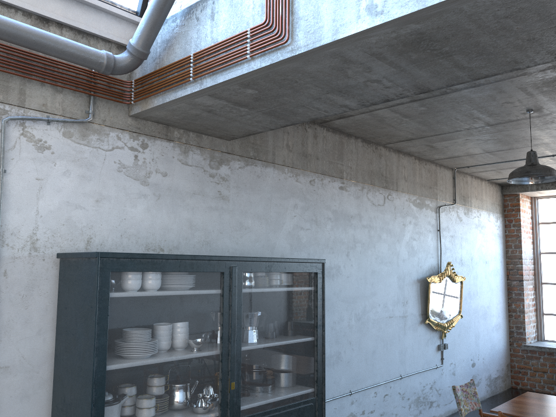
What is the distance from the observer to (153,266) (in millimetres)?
3598

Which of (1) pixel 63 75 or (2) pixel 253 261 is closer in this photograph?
(1) pixel 63 75

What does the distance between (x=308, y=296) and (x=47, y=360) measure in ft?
7.45

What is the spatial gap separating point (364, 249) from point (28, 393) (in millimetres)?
4235

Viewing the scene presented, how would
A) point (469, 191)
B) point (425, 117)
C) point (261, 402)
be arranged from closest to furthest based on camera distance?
point (261, 402)
point (425, 117)
point (469, 191)

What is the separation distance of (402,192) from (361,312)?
6.37 feet

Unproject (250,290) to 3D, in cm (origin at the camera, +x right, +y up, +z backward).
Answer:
(-23, -68, -429)

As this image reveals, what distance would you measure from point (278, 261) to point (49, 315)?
6.09ft

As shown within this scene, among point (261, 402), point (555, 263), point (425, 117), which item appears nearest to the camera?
point (261, 402)

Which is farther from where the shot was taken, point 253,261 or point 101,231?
point 253,261

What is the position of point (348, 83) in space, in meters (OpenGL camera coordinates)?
(0.47, 0.83, -3.45)

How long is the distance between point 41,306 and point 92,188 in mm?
934

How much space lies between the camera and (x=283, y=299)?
15.0ft

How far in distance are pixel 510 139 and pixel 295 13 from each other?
187 inches

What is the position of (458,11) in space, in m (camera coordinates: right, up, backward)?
(0.86, 0.94, -2.48)

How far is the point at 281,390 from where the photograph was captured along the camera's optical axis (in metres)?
4.47

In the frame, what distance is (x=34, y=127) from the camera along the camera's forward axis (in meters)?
3.65

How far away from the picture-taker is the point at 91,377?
126 inches

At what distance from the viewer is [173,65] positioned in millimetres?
3781

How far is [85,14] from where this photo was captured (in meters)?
3.97

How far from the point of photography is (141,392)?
348cm

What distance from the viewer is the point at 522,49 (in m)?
2.91

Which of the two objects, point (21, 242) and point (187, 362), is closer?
point (21, 242)
